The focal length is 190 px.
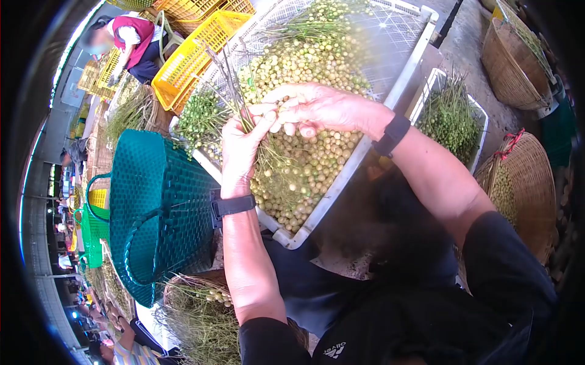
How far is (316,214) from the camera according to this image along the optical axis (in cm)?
38.8

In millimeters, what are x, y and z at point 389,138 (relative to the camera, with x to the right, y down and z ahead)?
(116, -51, 213)

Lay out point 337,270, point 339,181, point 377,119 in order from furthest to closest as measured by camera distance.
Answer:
point 337,270 → point 339,181 → point 377,119

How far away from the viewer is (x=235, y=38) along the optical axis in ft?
1.691

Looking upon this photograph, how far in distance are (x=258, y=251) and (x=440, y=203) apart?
0.274m

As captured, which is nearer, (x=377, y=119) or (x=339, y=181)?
(x=377, y=119)

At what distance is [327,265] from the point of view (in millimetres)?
704

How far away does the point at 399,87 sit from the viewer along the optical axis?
0.332 m

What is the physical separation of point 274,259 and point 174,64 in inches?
44.72

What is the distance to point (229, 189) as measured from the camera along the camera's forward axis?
0.262m

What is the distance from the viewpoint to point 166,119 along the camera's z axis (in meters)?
0.731

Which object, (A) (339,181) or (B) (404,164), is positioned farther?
(A) (339,181)

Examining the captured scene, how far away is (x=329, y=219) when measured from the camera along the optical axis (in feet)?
2.343

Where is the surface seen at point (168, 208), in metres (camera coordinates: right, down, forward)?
(-0.367, 0.083, 0.436)

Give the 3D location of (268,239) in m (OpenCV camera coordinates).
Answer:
(-0.062, 0.128, 0.382)

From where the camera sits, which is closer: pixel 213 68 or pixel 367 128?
pixel 367 128

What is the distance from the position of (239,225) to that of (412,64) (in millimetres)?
498

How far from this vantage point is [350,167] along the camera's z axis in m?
0.370

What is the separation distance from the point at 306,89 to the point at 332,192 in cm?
21.7

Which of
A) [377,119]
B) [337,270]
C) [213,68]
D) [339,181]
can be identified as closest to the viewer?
[377,119]

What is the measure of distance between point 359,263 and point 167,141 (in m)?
0.800

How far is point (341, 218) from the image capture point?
2.293 ft

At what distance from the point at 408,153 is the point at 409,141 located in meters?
0.017
